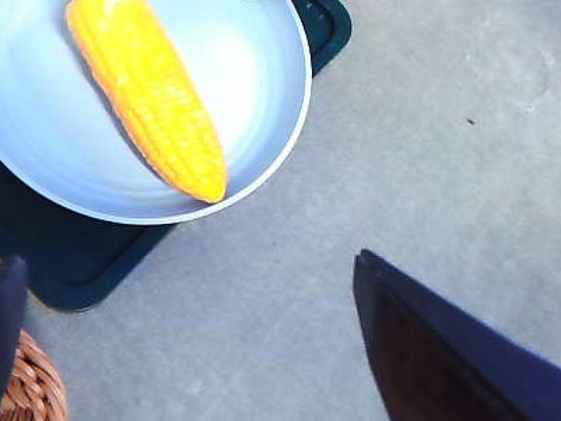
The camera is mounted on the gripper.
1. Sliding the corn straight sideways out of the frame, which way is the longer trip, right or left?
right
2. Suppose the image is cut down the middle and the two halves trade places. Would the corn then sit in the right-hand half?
yes
